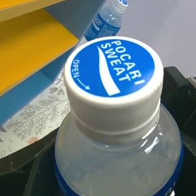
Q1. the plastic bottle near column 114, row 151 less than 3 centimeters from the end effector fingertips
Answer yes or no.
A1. no

